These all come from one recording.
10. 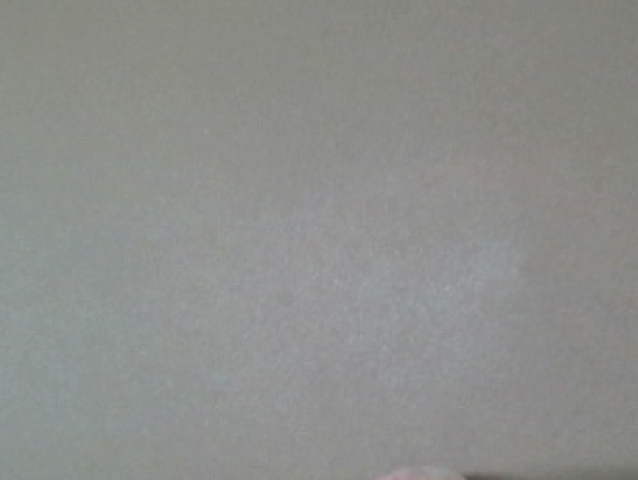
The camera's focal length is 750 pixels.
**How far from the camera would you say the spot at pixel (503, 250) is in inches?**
7.4 inches

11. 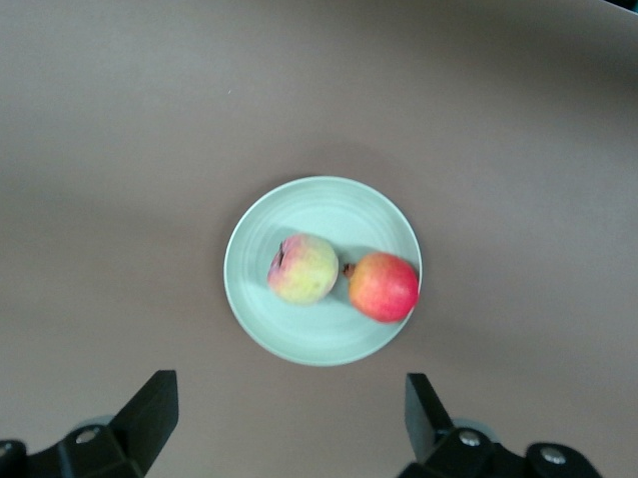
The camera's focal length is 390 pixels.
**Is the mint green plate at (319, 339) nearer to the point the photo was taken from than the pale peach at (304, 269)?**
nope

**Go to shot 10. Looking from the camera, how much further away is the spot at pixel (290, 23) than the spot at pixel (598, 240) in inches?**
1.7 inches

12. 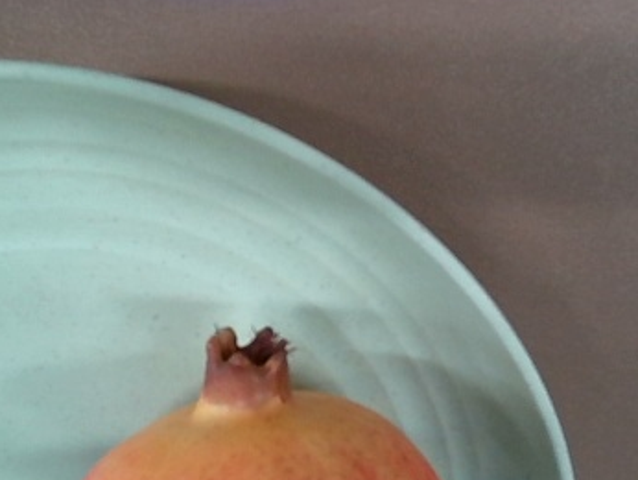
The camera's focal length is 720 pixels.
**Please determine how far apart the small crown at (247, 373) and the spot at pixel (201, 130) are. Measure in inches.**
1.7 inches

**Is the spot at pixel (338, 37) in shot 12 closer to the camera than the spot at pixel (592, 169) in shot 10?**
yep

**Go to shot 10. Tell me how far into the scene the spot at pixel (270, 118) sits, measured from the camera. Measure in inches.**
8.6 inches

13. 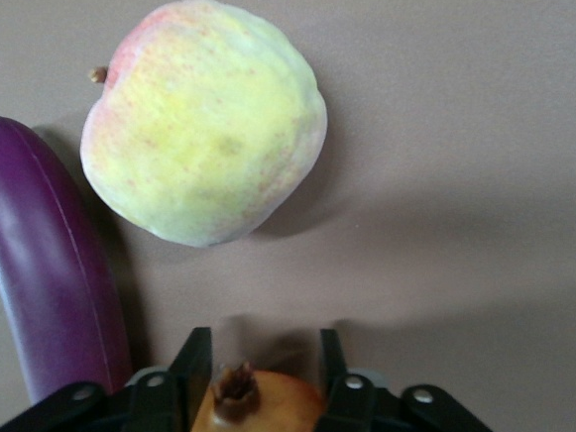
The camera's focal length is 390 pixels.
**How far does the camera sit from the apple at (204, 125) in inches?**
3.9 inches

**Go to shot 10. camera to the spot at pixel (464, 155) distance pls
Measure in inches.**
7.7 inches

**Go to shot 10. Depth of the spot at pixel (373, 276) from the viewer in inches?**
7.8 inches

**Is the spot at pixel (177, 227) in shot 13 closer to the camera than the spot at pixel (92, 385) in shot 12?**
yep

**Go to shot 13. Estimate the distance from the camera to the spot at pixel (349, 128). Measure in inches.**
6.3 inches

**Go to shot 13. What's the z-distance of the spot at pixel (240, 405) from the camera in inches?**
5.0 inches

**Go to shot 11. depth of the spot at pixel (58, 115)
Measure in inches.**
17.0 inches

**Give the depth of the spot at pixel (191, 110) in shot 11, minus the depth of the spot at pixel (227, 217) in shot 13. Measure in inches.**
12.5 inches

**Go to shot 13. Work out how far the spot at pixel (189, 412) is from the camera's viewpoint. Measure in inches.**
5.0 inches

